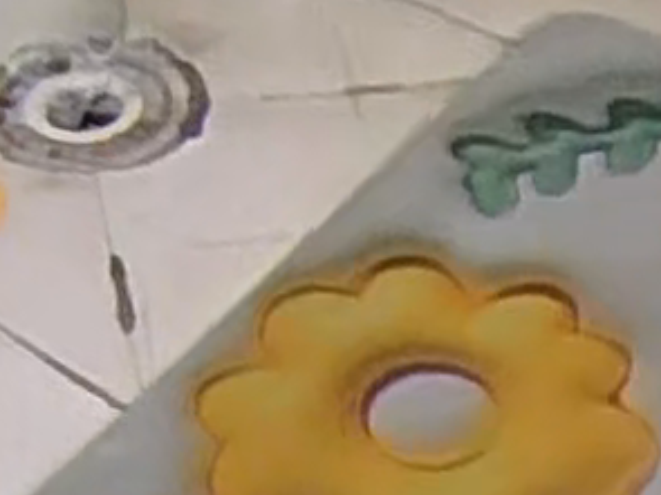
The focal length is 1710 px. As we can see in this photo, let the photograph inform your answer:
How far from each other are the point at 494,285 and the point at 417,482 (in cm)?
10.8

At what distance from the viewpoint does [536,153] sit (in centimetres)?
75.4

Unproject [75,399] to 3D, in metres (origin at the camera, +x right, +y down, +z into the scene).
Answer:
(-0.098, 0.058, 0.647)

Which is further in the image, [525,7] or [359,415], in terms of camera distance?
[525,7]

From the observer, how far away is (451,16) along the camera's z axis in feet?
2.741

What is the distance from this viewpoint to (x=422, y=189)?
731 mm

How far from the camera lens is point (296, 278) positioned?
0.678 m

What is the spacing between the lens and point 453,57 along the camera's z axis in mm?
809

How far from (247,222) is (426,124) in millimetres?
101

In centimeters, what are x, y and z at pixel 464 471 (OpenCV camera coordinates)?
(4.9, 8.2, 62.6)

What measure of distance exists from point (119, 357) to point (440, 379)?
0.407ft

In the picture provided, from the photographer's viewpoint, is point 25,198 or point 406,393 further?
point 25,198

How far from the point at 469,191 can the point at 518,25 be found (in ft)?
0.414

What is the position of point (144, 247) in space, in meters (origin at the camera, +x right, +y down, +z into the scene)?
(-0.077, 0.000, 0.700)

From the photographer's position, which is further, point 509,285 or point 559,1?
point 559,1

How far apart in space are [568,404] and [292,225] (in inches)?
5.84

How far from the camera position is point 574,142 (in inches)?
29.94

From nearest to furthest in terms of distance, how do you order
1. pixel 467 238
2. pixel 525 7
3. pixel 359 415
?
pixel 359 415 < pixel 467 238 < pixel 525 7

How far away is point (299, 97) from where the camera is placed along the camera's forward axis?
78.3 centimetres

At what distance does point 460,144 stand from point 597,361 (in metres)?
0.138

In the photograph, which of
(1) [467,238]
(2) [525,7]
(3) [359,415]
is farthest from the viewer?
(2) [525,7]

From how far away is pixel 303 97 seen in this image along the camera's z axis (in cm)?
78.4

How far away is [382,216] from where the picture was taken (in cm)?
71.6
